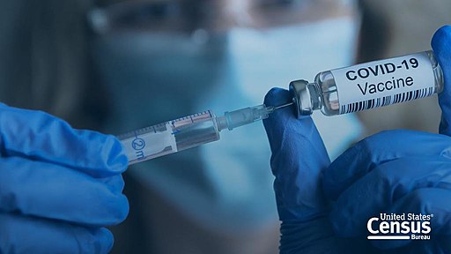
Q1. Let's figure out how wide the syringe @ (188, 132) is. Roughly is fine. Tell me briefly.
A1. I'd say 0.01 meters.

Q2. What's the camera's distance to the vaccine vial @ (369, 85)? Roughly is fine. Tell me briefly.
A2. It's about 0.33 meters away.

Q3. From this vantage point, how far off is the syringe @ (188, 132)? Roughly is fine. Tell me briefly.
A3. Somewhere near 0.34 meters.

